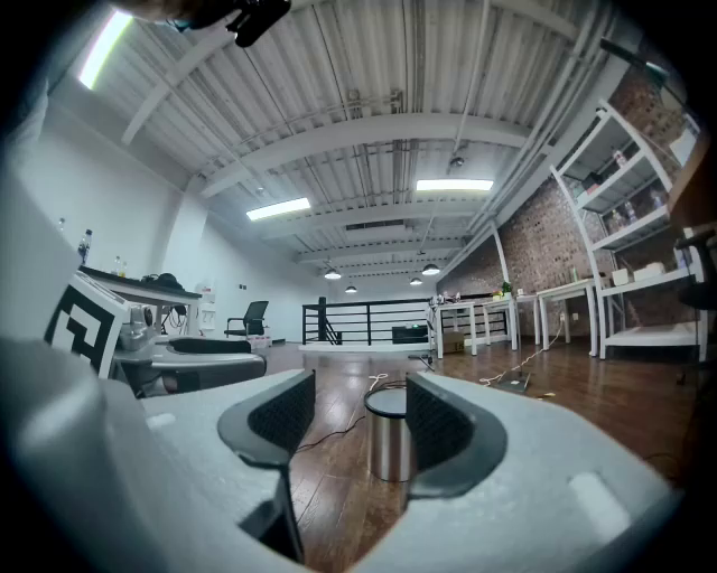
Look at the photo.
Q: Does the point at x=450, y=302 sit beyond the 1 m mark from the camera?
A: Yes.
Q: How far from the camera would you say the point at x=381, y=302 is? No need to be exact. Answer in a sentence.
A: It's roughly 3.2 m from the lens.
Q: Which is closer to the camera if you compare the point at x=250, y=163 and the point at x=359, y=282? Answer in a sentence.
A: The point at x=250, y=163 is the nearer one.
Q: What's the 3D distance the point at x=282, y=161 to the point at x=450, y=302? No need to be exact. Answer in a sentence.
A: I get 3.0 m.
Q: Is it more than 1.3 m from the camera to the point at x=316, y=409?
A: No.
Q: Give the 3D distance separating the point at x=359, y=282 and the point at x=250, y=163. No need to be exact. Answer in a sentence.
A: My estimate is 5.5 m.
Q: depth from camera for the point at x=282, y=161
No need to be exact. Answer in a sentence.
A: It's roughly 1.8 m from the lens.
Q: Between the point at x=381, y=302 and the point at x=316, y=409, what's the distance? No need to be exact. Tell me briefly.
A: Estimated: 2.5 m.
